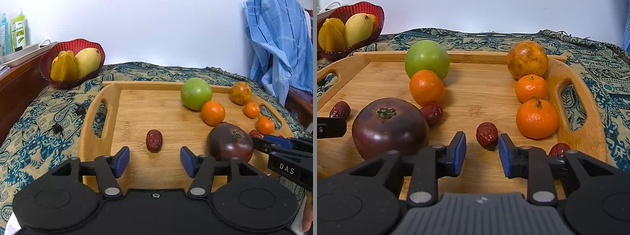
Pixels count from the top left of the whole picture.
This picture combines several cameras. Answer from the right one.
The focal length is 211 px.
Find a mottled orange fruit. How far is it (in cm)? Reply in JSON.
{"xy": [527, 60], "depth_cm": 25.5}
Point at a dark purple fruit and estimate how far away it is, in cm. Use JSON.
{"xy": [390, 127], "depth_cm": 14.4}
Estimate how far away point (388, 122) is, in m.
0.146
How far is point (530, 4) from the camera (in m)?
0.610
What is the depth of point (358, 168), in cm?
7.0
